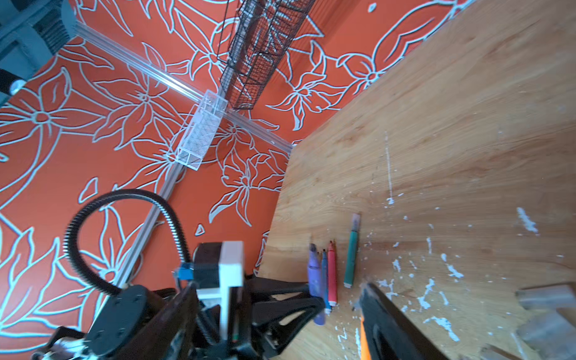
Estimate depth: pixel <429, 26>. 49.0 cm
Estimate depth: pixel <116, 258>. 64.9 cm
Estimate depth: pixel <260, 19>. 56.2 cm
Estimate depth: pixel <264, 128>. 99.2 cm
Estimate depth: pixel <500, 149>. 28.1 cm
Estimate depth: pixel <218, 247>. 20.4 cm
